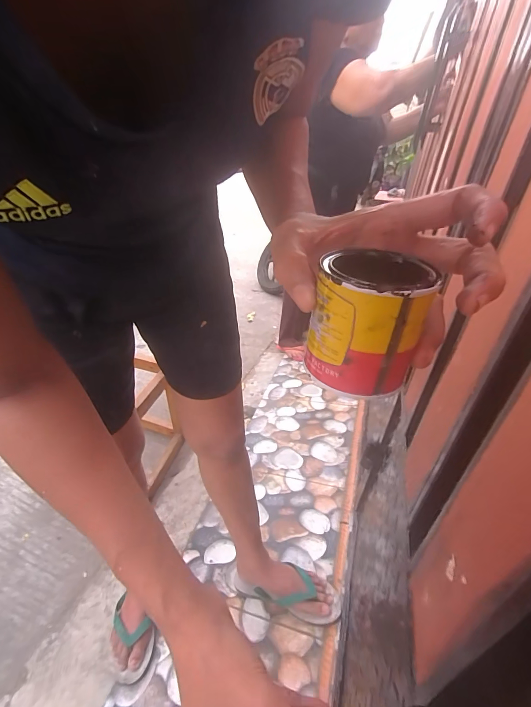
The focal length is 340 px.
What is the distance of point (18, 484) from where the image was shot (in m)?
1.087

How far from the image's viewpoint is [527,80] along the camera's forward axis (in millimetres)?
419

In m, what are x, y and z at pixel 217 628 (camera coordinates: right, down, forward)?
(-0.032, 0.175, 0.213)

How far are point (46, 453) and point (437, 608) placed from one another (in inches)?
13.07

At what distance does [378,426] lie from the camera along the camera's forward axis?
1.134 m

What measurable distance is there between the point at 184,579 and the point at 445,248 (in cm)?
26.3

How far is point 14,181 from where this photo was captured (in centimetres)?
16.3

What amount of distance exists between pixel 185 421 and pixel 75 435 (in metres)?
0.360

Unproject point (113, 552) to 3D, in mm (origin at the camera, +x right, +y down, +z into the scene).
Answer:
(-103, 134, 221)

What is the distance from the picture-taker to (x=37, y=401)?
0.244 meters

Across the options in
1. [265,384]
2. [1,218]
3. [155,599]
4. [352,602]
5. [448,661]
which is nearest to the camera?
[1,218]

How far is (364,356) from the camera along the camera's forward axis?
0.559 ft

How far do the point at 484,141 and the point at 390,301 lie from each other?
54.6cm

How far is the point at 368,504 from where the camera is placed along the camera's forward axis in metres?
0.811

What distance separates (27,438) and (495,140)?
63.5 centimetres

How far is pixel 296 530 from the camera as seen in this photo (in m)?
0.944

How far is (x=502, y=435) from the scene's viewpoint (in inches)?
9.98

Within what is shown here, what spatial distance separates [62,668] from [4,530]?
0.419 metres

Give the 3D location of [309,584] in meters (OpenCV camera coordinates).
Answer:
(0.093, 0.519, 0.772)

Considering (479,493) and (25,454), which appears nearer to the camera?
(25,454)

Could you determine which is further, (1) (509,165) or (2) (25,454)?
(1) (509,165)

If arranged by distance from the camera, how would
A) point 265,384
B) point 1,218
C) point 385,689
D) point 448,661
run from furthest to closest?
point 265,384, point 385,689, point 448,661, point 1,218

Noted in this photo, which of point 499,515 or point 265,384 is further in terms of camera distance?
point 265,384
